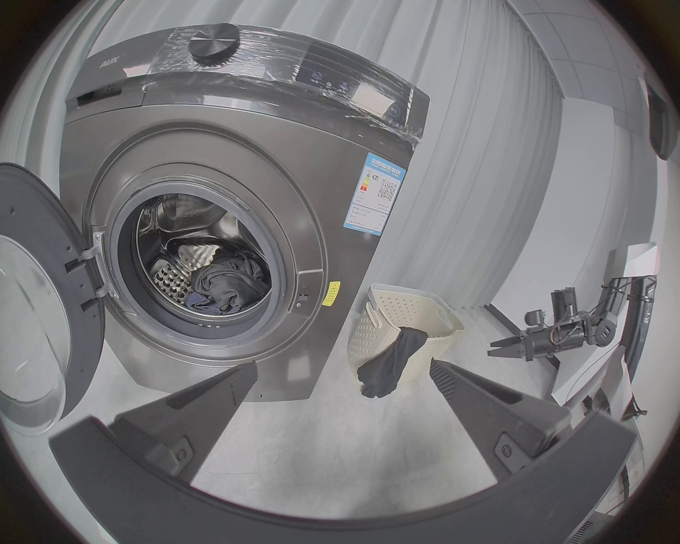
what's the real distance point x=476, y=197 to point x=224, y=125
Don't use digits.
one hundred twenty-one centimetres
How far from the camera would you say the grey front-loading washing machine located at x=233, y=142 is? Don't use digits.
seventeen centimetres
Is the black garment located at x=390, y=358 more distant from the camera than 120 centimetres? Write 1 for yes and 0 for no.
0
Please tell me the depth of point x=170, y=249 as seen from the camera. Don't use digits.
forty-seven centimetres
